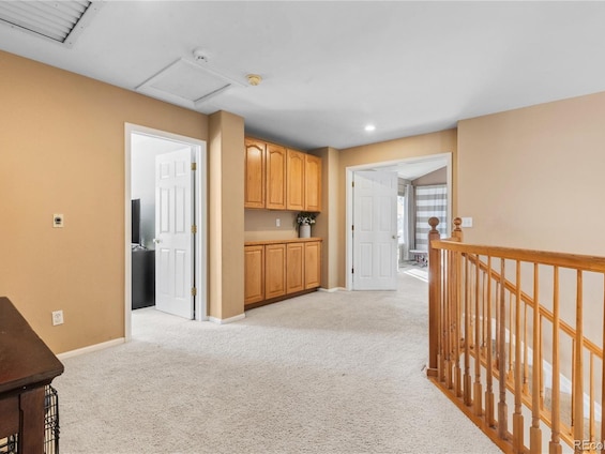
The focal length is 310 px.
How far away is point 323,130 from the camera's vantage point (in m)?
4.25

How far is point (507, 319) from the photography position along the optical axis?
11.2 feet

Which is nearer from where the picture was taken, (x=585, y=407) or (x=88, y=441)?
(x=88, y=441)

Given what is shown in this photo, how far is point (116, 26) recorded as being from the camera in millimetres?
2001

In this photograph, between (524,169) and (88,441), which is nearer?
(88,441)

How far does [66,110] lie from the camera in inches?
102

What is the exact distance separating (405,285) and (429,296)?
3.63 meters

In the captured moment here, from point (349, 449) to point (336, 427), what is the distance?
17 centimetres

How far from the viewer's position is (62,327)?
8.37 feet

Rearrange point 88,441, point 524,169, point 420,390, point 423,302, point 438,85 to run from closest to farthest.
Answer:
point 88,441 < point 420,390 < point 438,85 < point 524,169 < point 423,302

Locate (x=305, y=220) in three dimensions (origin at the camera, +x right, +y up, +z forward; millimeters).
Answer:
(54, 118, 5227)

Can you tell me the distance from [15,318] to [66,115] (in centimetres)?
217

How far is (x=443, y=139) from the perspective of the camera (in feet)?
13.9

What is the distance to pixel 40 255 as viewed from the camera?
8.01ft

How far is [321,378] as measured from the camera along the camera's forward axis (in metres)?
2.27

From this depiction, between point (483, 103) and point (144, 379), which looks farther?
point (483, 103)

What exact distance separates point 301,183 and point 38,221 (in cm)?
323

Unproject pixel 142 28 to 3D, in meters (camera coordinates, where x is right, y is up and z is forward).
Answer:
(-1.04, 1.30, 2.02)

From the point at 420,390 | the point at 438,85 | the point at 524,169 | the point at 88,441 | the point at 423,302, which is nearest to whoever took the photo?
the point at 88,441

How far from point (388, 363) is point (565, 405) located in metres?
1.55

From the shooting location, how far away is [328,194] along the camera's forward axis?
520cm

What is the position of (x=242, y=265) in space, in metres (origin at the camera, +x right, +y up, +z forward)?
(-0.72, -0.46, 3.73)

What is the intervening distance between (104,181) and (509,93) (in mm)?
3933
